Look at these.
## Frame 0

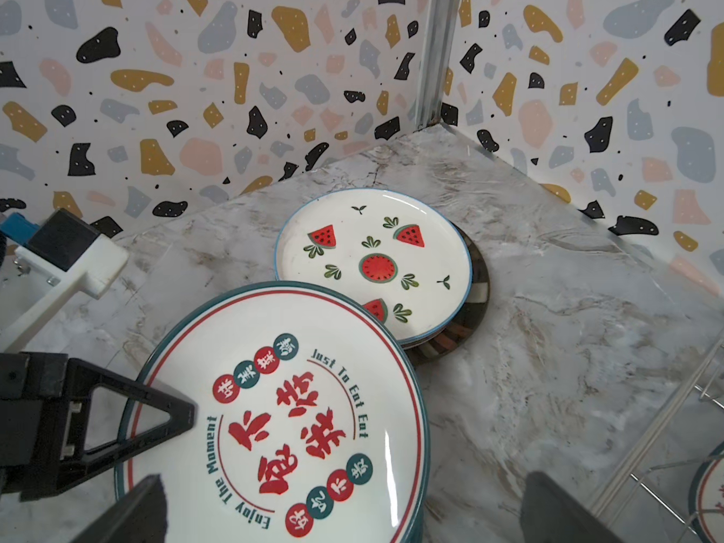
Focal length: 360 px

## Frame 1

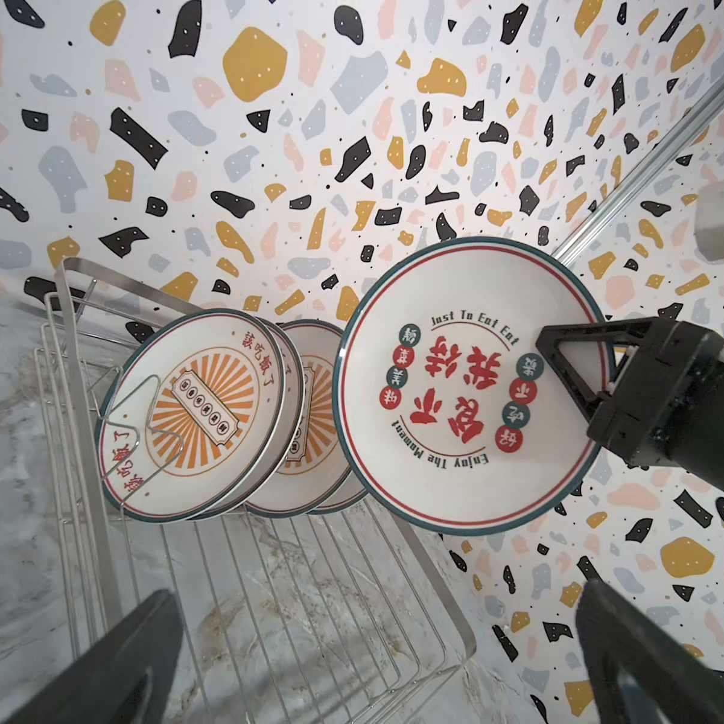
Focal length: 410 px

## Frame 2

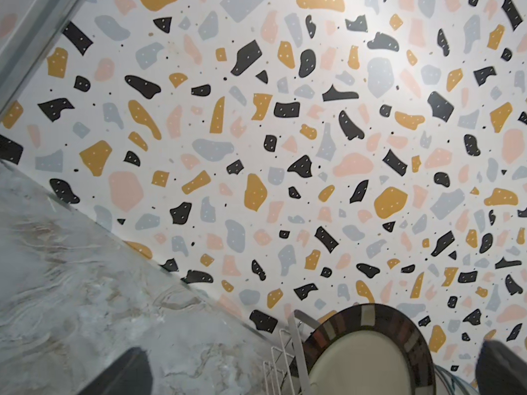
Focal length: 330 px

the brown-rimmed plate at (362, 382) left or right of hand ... Right.
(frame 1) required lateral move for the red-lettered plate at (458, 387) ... Right.
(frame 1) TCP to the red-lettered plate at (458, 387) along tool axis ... 20.1 centimeters.
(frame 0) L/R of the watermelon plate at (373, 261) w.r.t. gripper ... Right.
